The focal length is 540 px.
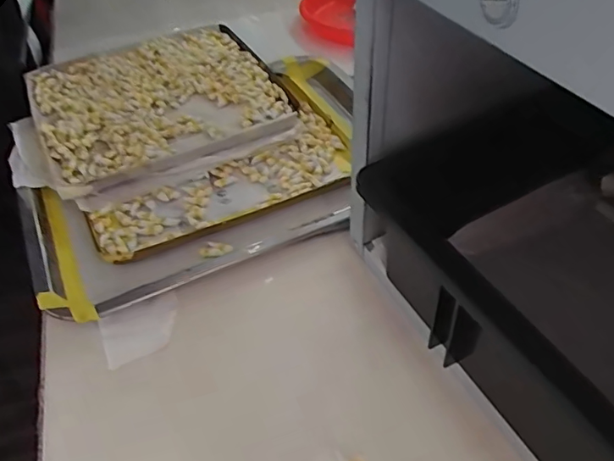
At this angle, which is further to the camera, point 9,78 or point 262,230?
point 9,78

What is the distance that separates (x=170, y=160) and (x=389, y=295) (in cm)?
22.7

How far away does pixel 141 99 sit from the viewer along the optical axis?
53.5 cm

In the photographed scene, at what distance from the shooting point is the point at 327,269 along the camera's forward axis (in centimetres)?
41.6

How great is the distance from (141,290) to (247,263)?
0.082 m

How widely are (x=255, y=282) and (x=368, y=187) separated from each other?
128 millimetres

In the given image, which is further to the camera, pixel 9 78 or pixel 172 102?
pixel 9 78

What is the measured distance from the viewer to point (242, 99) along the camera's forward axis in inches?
21.34

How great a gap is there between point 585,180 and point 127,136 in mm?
394

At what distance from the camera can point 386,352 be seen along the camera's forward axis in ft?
1.218

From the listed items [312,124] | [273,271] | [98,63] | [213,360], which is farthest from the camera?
[98,63]

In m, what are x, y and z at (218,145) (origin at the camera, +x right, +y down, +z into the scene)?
(-0.079, -0.077, 0.485)

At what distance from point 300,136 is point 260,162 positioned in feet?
0.159

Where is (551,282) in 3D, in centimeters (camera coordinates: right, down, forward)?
(17.3, 3.7, 38.1)

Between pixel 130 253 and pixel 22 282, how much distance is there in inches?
13.90

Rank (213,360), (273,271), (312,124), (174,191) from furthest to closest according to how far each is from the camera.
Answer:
(312,124), (174,191), (273,271), (213,360)

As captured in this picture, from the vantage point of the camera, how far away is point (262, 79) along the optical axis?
550mm

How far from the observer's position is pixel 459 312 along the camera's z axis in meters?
0.281

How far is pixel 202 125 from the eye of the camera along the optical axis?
1.664 feet

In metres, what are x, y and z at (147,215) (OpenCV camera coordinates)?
(-0.134, -0.012, 0.454)

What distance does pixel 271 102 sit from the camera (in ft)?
1.747

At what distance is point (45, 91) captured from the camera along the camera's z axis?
22.37 inches

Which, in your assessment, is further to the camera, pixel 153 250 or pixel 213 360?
pixel 153 250
